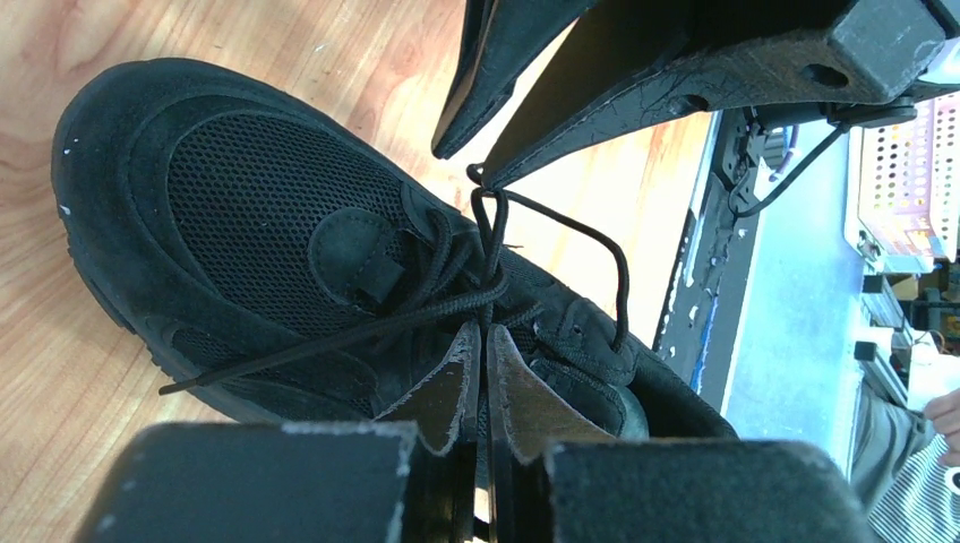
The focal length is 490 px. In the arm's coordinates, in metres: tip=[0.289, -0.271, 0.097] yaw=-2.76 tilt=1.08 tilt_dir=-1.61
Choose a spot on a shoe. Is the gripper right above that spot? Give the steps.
Shoe: pixel (294, 274)
Going straight down, the gripper lands at: (363, 320)
Offset right in the picture: about -0.051 m
Offset up in the picture: about 0.017 m
Picture right, in the arm's axes = (cos(yaw), sin(yaw)) = (cos(-2.76), sin(-2.76)) = (-0.928, -0.372)
Picture up, in the arm's axes = (-sin(yaw), cos(yaw)) = (0.372, -0.928)
Move = offset right * picture right + offset up * picture up = -0.051 * (-0.928, -0.372) + 0.017 * (0.372, -0.928) = (0.054, 0.003) m
New position = tip + move = (0.289, -0.271) + (0.054, 0.003) = (0.343, -0.268) m
Distance to move = sqrt(0.054^2 + 0.003^2) = 0.054 m
Lined up (within 0.02 m)? 0.054 >= 0.02, so no
